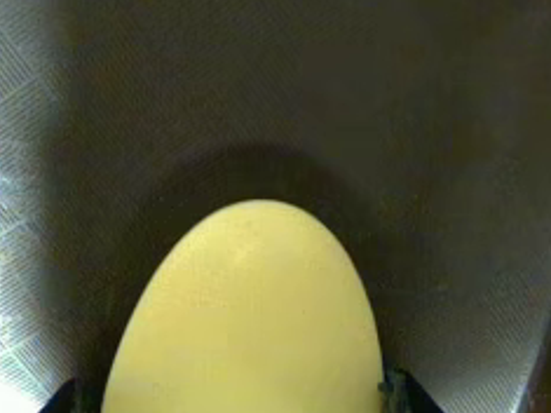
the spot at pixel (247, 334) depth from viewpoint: 0.088 metres
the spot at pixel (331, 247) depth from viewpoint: 0.089 metres
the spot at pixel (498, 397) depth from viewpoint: 0.100 metres
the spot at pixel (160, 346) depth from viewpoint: 0.088 metres
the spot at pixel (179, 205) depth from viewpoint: 0.089 metres
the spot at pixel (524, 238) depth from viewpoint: 0.092 metres
